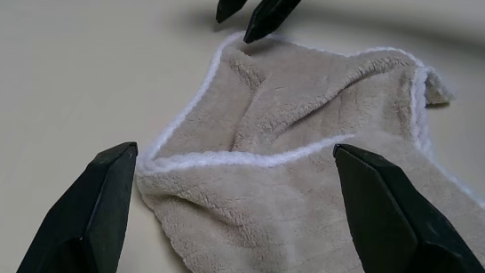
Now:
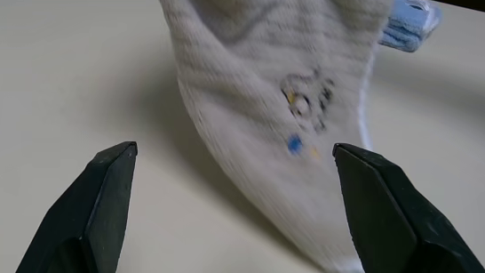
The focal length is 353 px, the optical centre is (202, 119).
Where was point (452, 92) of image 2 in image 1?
[349, 16]
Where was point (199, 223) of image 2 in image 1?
hidden
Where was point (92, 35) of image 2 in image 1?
out of view
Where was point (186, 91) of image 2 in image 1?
moved
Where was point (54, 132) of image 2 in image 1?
out of view
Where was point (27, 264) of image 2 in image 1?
on the gripper
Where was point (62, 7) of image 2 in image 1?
out of view
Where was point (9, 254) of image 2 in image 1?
out of view
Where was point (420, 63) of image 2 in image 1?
out of view
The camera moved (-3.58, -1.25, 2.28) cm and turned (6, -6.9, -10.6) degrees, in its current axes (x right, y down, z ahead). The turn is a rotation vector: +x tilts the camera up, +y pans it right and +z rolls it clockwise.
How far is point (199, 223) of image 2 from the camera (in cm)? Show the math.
Same point in image 1: hidden, so can't triangulate
Estimated depth ≈ 24.0 cm
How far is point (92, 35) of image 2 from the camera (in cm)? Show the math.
Same point in image 1: out of view, so can't triangulate
Estimated depth ≈ 46.3 cm
